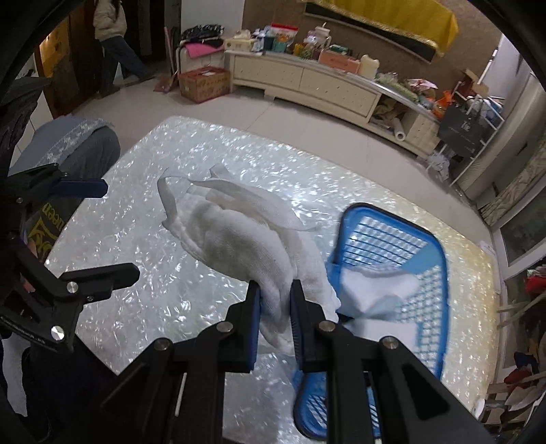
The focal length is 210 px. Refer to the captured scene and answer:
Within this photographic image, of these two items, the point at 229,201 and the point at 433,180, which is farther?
the point at 433,180

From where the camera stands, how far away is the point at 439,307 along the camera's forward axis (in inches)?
7.93

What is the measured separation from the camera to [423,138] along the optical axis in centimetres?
120.3

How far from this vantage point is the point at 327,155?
116.8 centimetres

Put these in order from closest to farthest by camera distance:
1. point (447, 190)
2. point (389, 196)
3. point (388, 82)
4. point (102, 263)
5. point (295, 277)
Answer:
point (295, 277), point (102, 263), point (389, 196), point (388, 82), point (447, 190)

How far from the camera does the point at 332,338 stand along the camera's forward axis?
0.07 m

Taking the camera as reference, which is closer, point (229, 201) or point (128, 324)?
point (229, 201)

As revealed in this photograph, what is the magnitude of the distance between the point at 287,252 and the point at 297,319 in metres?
0.04

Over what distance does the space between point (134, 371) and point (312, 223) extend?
14.27 inches

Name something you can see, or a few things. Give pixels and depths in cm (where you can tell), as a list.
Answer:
- bunched white cloth (239, 239): 10.9 cm
- shiny pearly table (137, 301): 26.9 cm
- dark bag (461, 132)
- person (113, 38)
- blue basket (392, 236): 26.1 cm

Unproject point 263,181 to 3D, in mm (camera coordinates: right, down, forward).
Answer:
(-23, -102, 417)

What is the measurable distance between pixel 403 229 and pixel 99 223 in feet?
1.78

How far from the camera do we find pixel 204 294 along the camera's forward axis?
295 millimetres

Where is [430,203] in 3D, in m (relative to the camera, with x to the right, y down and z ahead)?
(1.080, -0.198, 1.151)

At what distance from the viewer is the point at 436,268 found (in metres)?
0.23

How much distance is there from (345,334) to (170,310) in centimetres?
28.7

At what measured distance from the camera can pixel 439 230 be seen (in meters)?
0.43

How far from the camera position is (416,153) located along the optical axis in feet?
4.41
